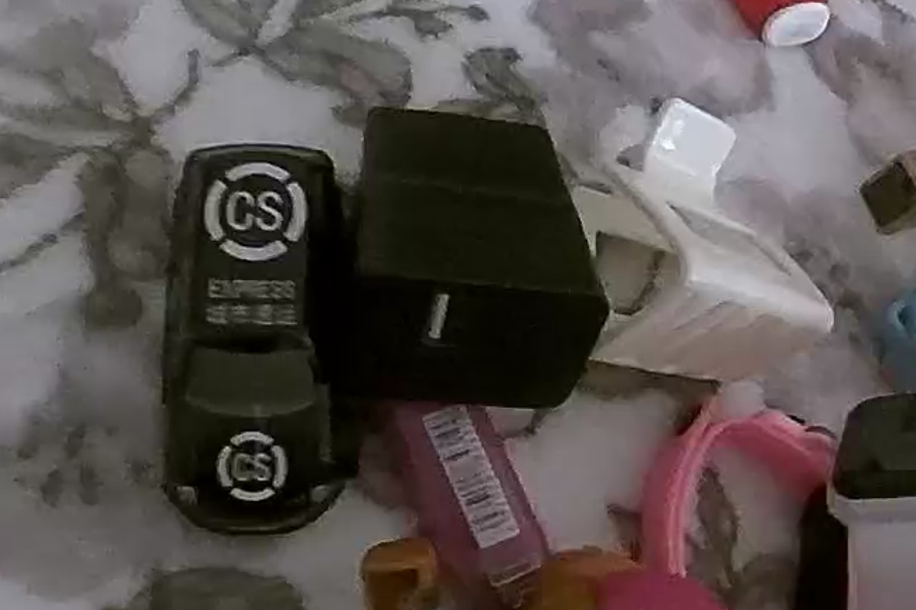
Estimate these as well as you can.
### Actual length of the black toy car, please. Use centimetres. No need to be exact.
7

### What's the z-distance of the black toy car from the camera in centimetres? No need to be exact.
15

